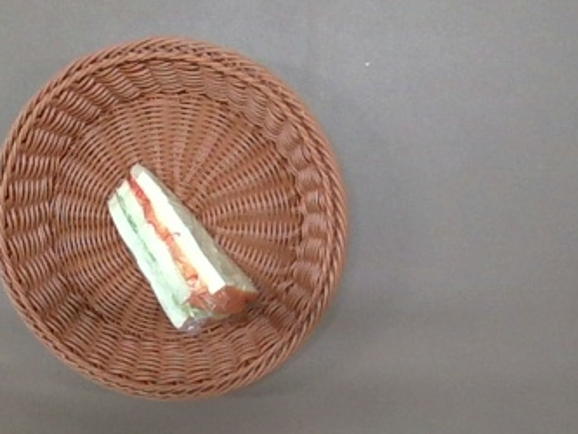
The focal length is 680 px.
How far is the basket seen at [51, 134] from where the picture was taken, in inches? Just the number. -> 22.1
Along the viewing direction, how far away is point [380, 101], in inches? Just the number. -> 23.3
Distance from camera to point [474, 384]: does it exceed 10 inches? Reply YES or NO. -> YES
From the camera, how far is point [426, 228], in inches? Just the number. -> 23.7
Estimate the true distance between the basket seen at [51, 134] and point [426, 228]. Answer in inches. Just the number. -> 13.0
